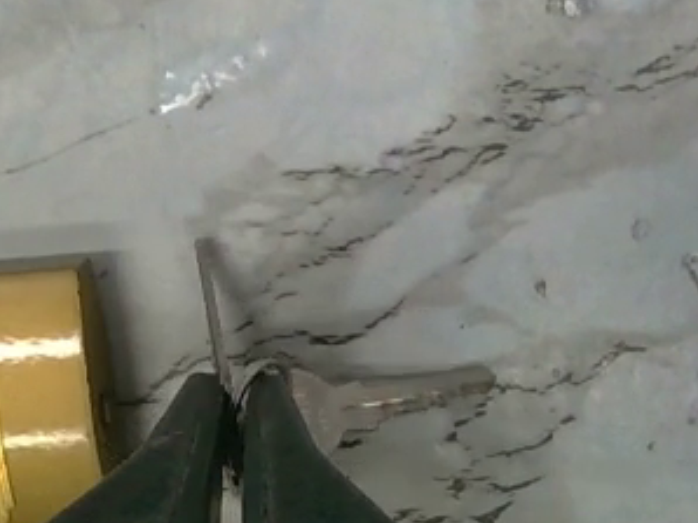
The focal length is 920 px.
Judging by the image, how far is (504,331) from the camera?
162 mm

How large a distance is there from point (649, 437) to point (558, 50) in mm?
70

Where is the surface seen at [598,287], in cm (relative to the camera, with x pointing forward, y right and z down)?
(16.0, 4.2, 0.4)

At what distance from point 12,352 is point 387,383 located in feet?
0.213

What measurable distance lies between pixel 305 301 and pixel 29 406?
1.98 inches

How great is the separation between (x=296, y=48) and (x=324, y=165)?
20 millimetres

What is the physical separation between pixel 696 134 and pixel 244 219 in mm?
76

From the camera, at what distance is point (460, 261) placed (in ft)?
0.524

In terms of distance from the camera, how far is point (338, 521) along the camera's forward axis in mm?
87

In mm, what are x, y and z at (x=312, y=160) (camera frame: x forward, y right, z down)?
(156, -6, -17)

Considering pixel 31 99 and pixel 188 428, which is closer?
pixel 188 428

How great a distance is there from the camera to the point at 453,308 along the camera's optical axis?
16.2 cm

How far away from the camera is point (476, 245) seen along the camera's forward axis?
159 mm

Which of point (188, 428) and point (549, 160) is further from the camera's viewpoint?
point (549, 160)

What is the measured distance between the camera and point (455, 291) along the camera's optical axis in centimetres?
16.1

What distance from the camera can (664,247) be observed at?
6.25 inches

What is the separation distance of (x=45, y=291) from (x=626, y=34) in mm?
103

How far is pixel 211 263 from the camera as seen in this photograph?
160 mm

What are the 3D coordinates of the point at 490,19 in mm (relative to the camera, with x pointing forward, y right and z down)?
(150, 23, -39)

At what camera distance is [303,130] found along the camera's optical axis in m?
0.155

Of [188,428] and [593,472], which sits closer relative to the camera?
[188,428]
